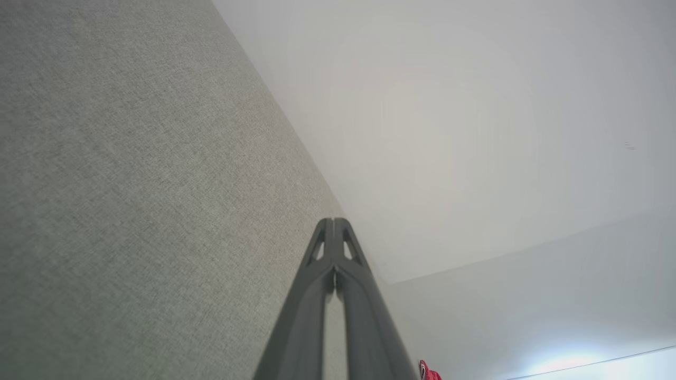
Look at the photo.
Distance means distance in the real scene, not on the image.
need distance point x=122, y=292 to point x=235, y=152
=> ~6.5 inches
Now find how far point x=110, y=234 is from point x=66, y=206.
=> ~1.0 inches
Tell me the distance from the viewpoint to point x=110, y=296.
=> ~5.1 inches
What's the camera's distance to point x=66, y=206?
=> ~4.9 inches
Determine whether point x=110, y=234 is located at a distance greater than 11 inches from the camera.
=> no
How far off is point x=88, y=275 from whoever took this picture?
=> ~4.9 inches
Guess how far point x=235, y=152 is from the lens.
=> ~10.4 inches
How far off is point x=122, y=292 from whoever took this picture?
=> ~5.3 inches
